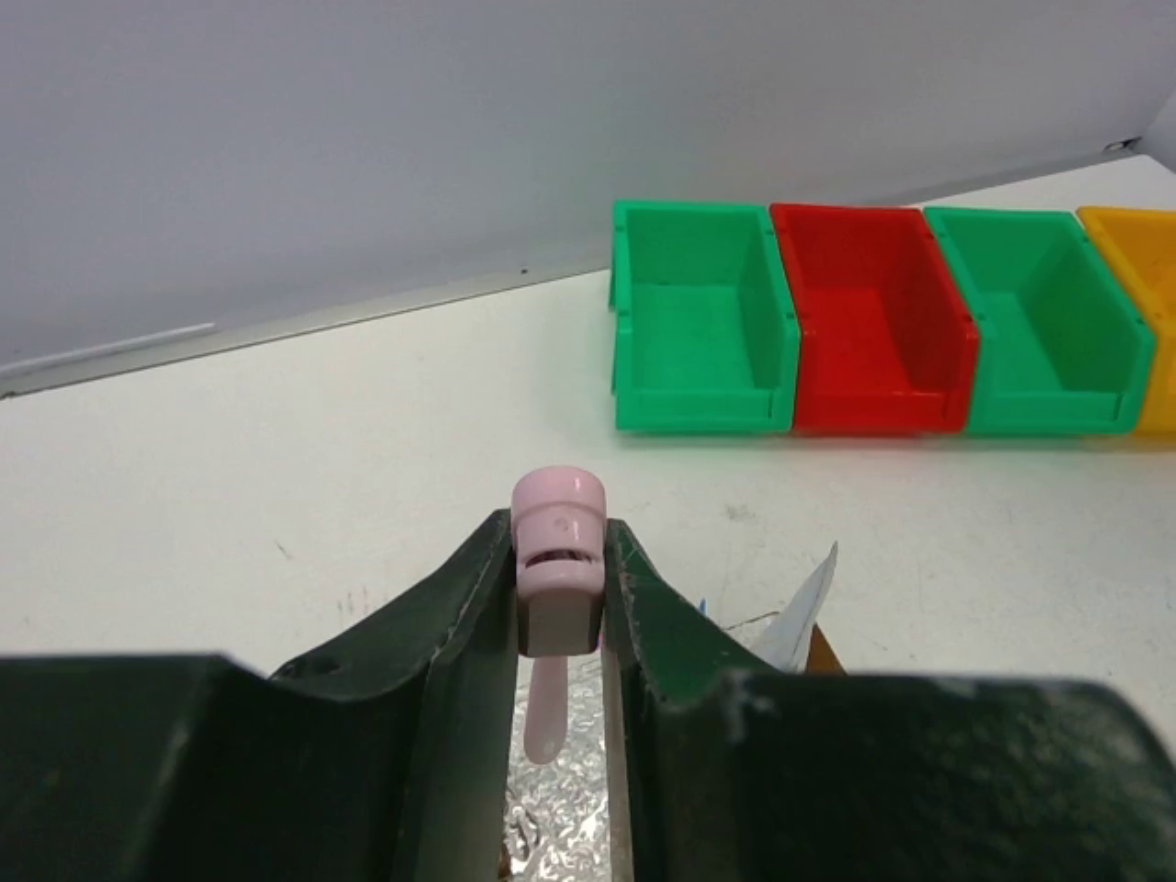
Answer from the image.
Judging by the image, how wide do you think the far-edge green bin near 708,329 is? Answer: Approximately 12.0 cm.
